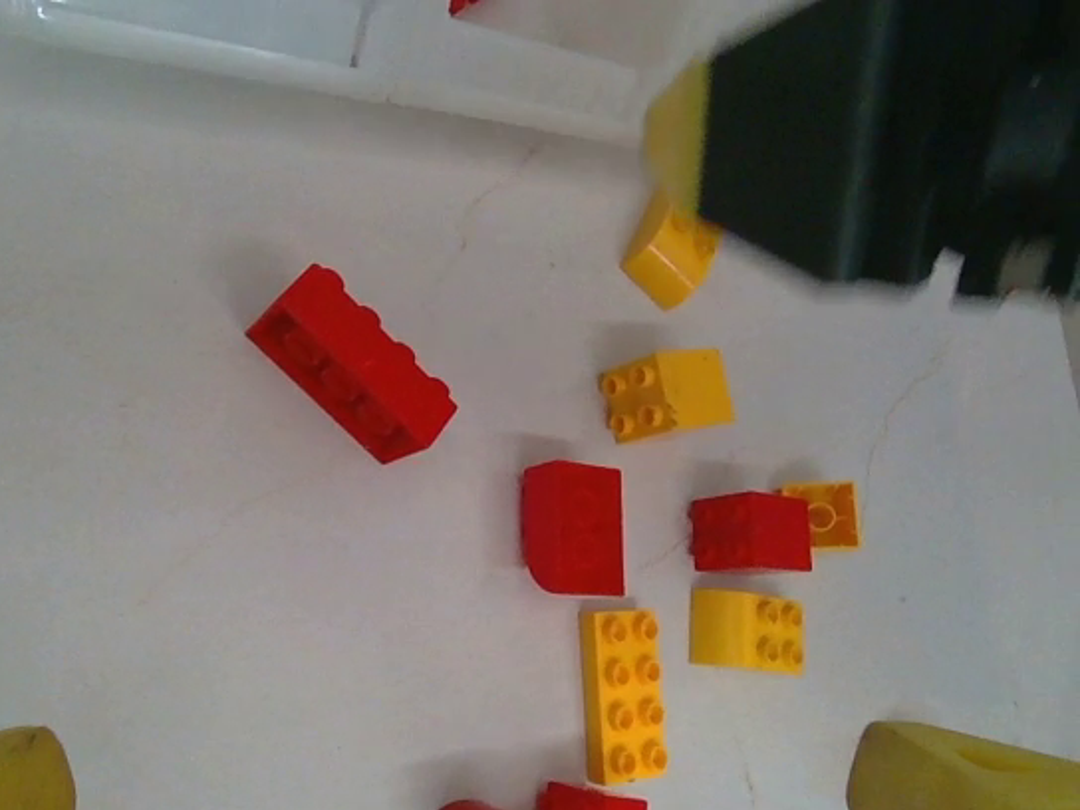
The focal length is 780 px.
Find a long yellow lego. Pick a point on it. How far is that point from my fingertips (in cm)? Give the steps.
Where the fingertips would meet: at (458, 765), depth ≈ 9.4 cm
Long yellow lego: at (618, 640), depth ≈ 29.7 cm
Ahead = object depth − fingertip depth = 29.7 − 9.4 = 20.3 cm
Right of the fingertips ≈ 6.4 cm
Down from the fingertips ≈ 2.8 cm
Distance = √(ahead² + right² + down²) = √(20.3² + 6.4² + 2.8²) = 21.5 cm
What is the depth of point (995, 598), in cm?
47.6
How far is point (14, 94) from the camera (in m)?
0.23
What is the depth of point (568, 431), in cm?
31.5
